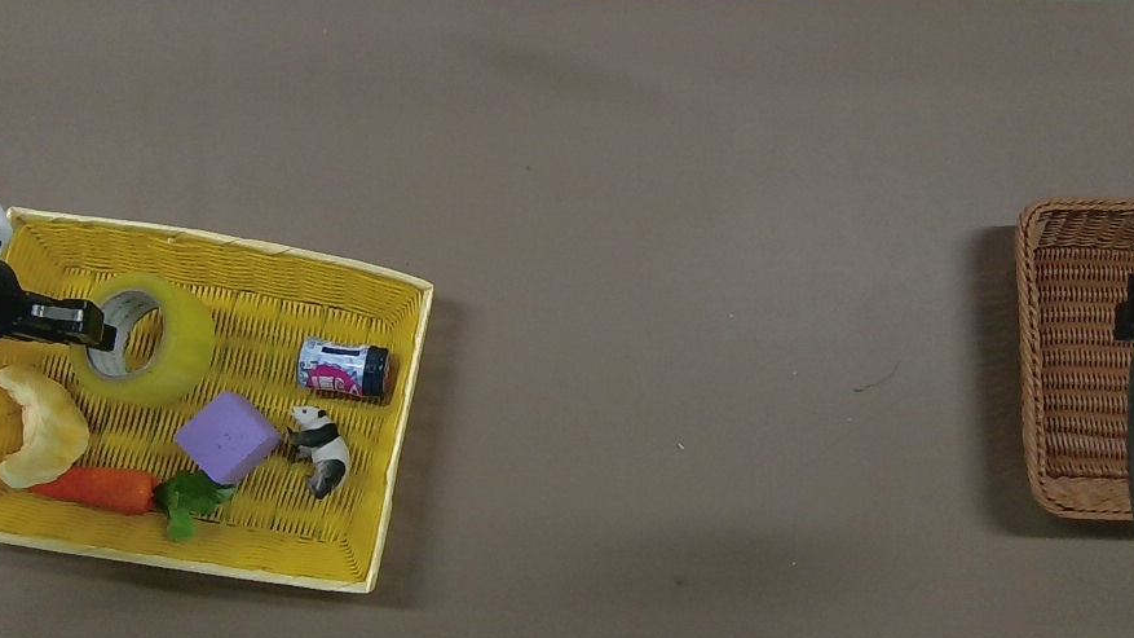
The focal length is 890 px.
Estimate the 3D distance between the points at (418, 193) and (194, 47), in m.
0.283
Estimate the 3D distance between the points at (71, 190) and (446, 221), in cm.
37.9
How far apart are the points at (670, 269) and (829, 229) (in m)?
0.167
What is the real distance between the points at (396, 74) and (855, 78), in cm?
47.9
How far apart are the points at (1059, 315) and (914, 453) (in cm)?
20.2
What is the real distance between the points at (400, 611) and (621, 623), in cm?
21.1
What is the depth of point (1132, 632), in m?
0.850
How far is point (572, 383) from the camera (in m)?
0.878
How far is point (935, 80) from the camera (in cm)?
92.5
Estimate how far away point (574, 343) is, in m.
0.880
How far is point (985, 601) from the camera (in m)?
0.852
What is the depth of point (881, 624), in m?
0.847
